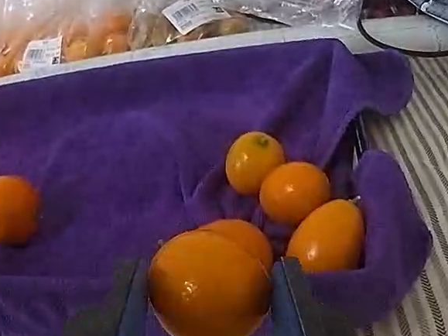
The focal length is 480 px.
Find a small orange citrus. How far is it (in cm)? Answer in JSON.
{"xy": [292, 193], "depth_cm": 22.2}
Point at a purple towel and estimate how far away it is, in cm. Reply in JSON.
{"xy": [124, 147], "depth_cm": 32.8}
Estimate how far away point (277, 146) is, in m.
0.250
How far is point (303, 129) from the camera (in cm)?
29.0
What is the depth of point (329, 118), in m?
0.268
